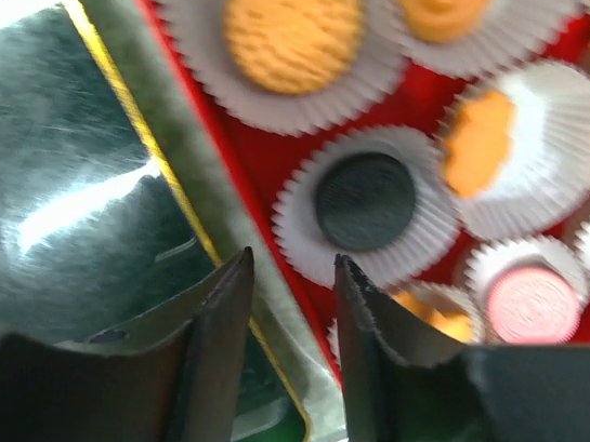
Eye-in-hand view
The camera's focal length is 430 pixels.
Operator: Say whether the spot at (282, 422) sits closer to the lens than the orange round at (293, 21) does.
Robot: No.
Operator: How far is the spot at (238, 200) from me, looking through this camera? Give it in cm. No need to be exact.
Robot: 18 cm.
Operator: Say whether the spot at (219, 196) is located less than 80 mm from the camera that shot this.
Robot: No.
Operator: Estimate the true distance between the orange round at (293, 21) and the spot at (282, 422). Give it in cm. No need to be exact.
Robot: 22 cm.
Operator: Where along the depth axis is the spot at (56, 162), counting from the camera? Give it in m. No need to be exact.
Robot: 0.16 m.
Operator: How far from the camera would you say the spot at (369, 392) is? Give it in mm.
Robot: 62 mm.
